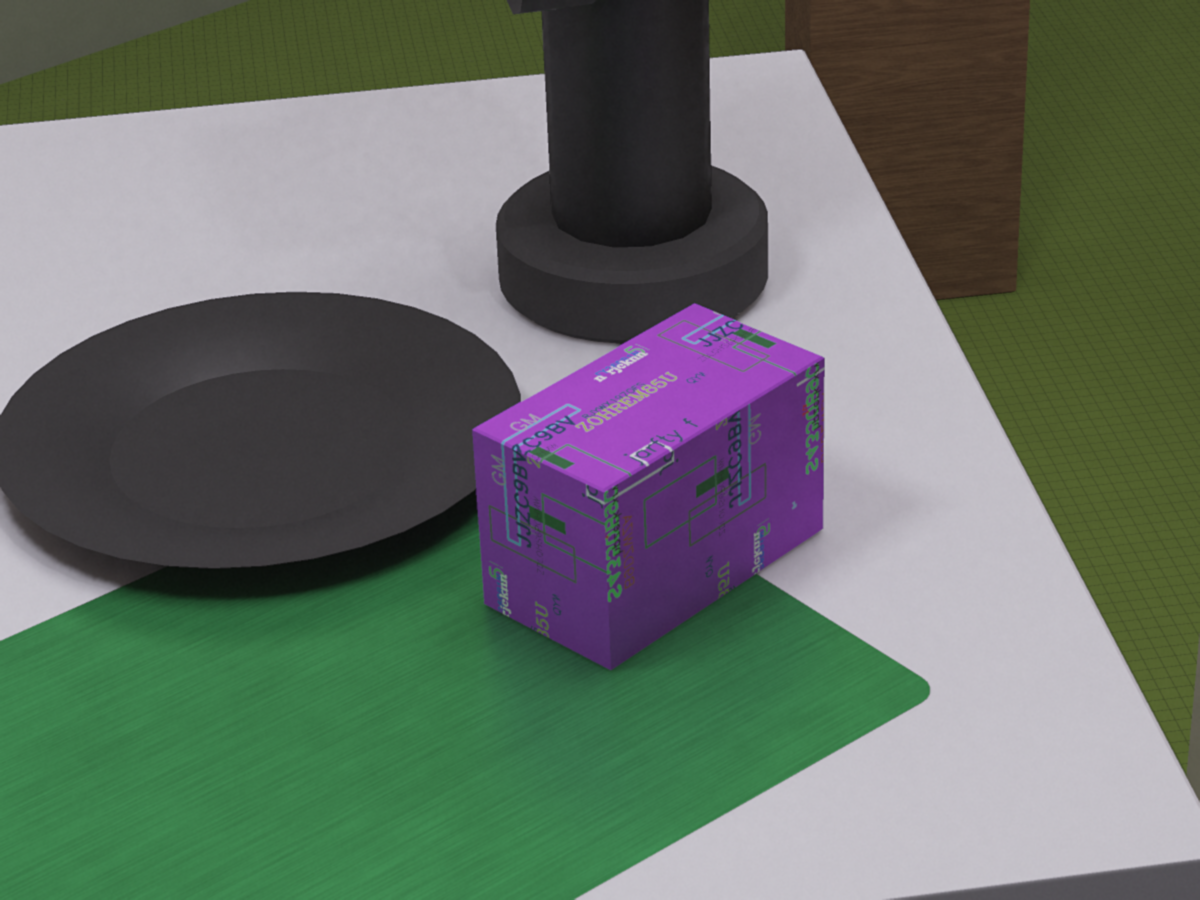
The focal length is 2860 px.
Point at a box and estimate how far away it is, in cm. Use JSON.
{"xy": [650, 482], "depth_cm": 99.5}
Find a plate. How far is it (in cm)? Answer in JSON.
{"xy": [252, 429], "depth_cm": 115.9}
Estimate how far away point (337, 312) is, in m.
1.219
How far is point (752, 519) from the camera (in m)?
1.051
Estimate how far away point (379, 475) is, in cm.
112.6
